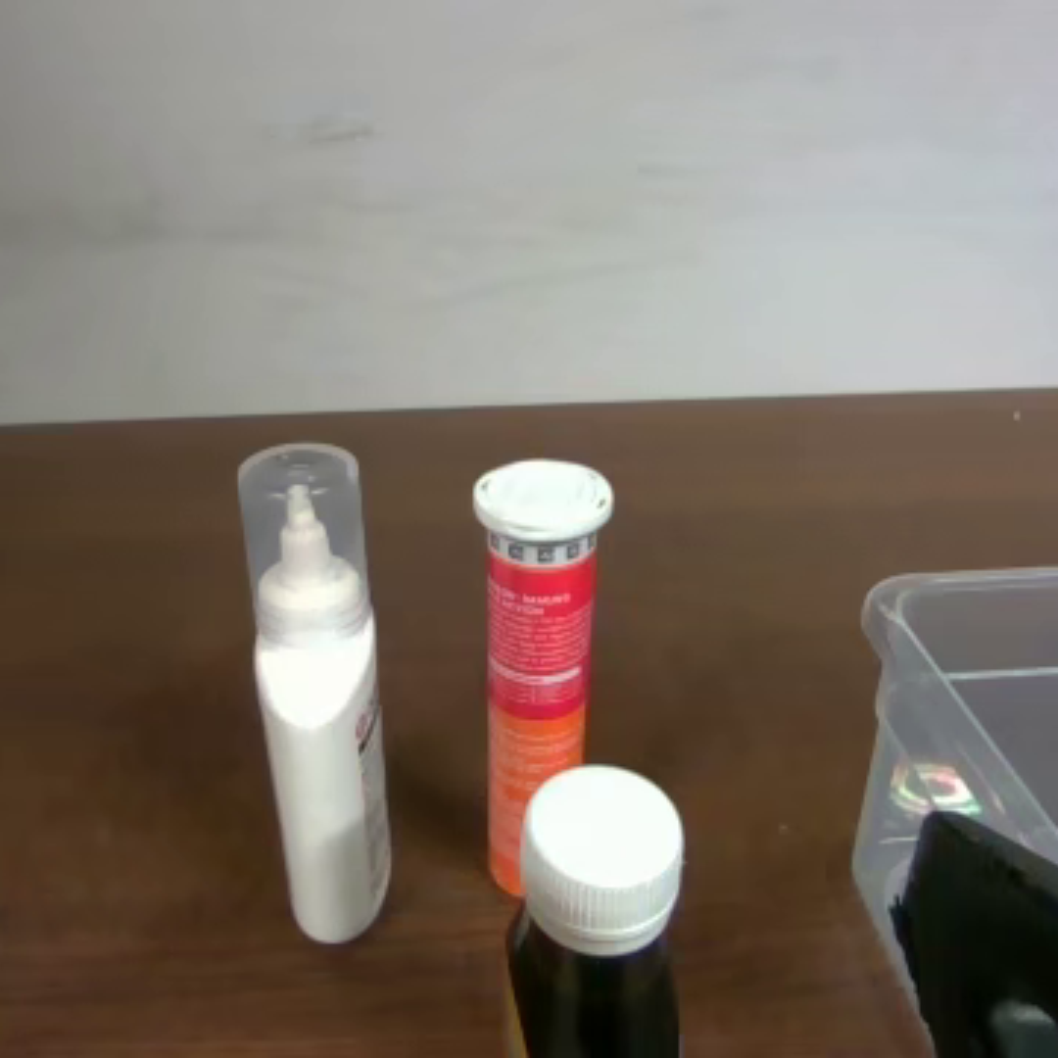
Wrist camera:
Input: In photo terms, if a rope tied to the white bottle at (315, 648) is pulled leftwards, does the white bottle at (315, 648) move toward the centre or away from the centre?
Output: away from the centre
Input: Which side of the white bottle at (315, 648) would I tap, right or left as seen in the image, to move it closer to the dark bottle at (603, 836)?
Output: left
